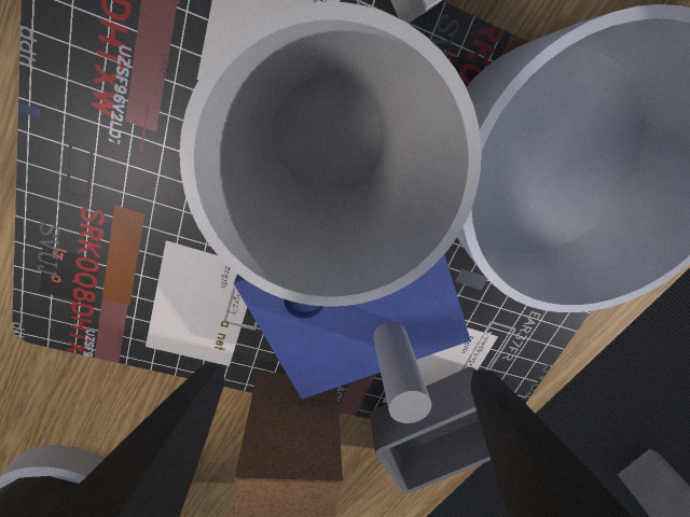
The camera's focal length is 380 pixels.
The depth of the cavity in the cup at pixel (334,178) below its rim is 104 mm.
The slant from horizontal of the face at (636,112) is 0 deg.
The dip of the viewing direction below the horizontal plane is 65 deg.
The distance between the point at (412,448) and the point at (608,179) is 241 mm.
